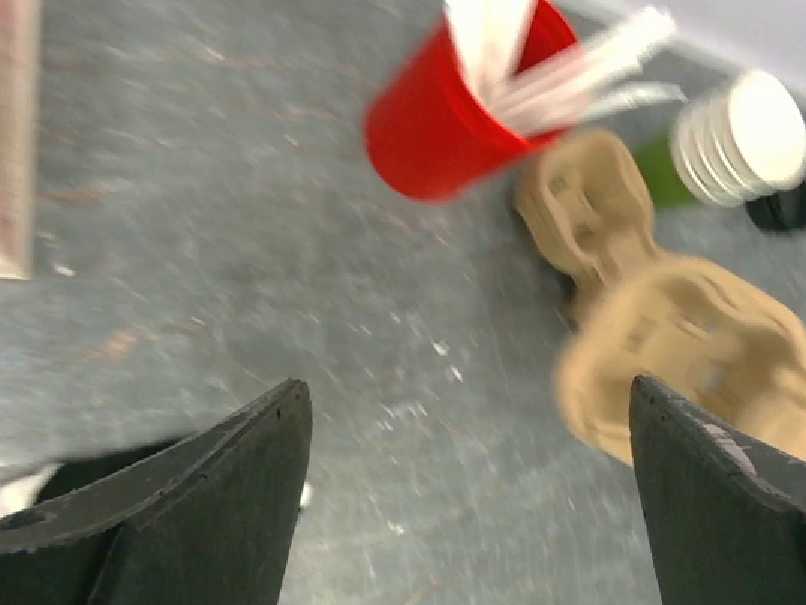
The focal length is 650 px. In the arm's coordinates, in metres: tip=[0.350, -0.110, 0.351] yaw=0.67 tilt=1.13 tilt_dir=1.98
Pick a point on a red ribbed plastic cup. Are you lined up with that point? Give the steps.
Red ribbed plastic cup: pixel (436, 143)
Spot straight below the gripper: (231, 418)
Offset right in the picture ≈ 0.108 m
Offset up in the picture ≈ 0.185 m
Picture right, in the arm's axes = (cos(yaw), sin(yaw)) = (cos(0.67), sin(0.67)) = (0.784, 0.621)
Picture up, in the arm's axes = (-sin(yaw), cos(yaw)) = (-0.621, 0.784)
Move = offset right × picture right + offset up × picture up = 0.108 × (0.784, 0.621) + 0.185 × (-0.621, 0.784) = (-0.030, 0.212) m
Goal = tip + move = (0.350, -0.110) + (-0.030, 0.212) = (0.320, 0.102) m
Length of the move = √((-0.030)² + 0.212²) = 0.214 m
Lined up (within 0.02 m)? 0.214 ≥ 0.02, so no
